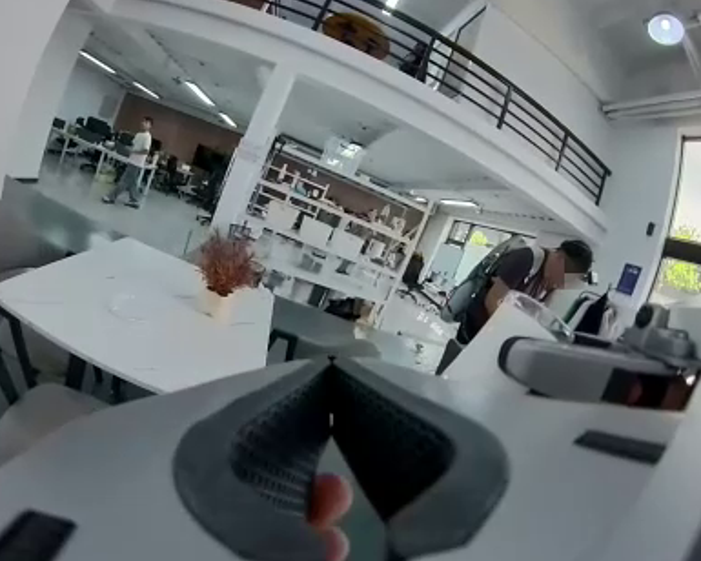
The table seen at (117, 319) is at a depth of 0.56 m.
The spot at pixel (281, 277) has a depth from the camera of 3.35 m.
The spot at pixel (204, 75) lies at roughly 3.55 m from the camera.
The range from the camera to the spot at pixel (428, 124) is 2.66 m.
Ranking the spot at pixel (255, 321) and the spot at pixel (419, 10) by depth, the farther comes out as the spot at pixel (419, 10).
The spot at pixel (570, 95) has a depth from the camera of 3.26 m.
